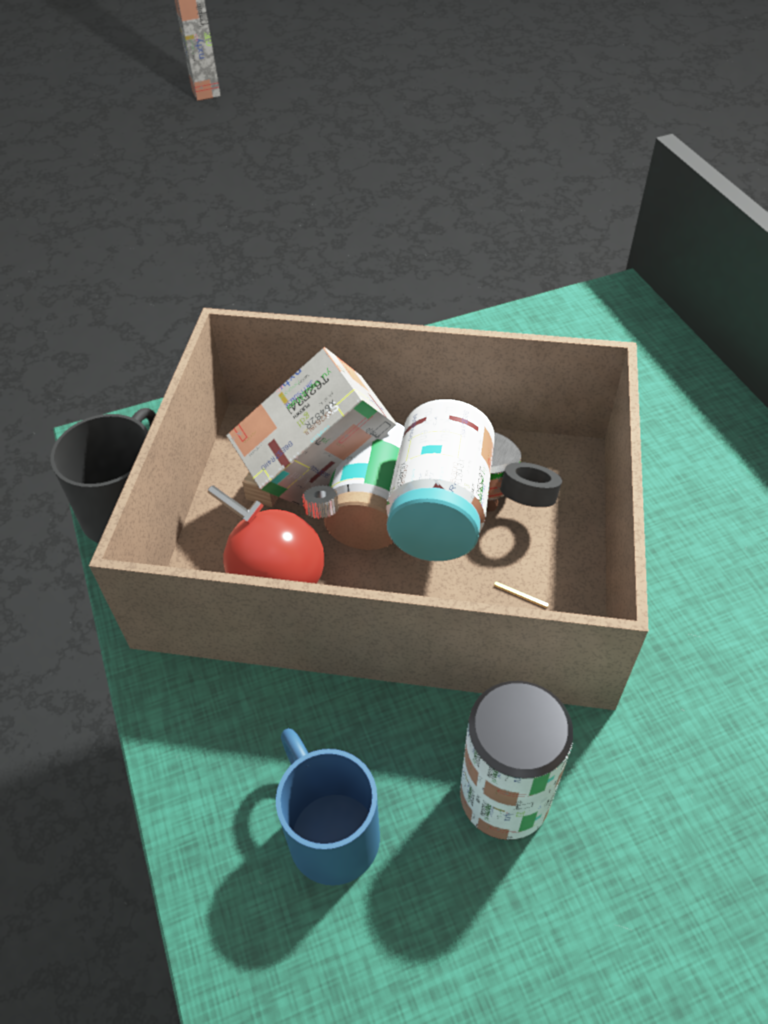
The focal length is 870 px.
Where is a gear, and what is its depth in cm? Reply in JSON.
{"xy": [320, 501], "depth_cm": 71.4}
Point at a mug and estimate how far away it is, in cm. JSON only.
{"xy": [328, 812], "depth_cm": 63.3}
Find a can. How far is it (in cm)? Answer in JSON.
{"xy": [514, 758], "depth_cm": 53.3}
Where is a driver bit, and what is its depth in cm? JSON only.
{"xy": [521, 595], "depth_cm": 74.4}
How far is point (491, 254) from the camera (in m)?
2.21
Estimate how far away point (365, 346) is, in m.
0.82
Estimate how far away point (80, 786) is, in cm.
135.9
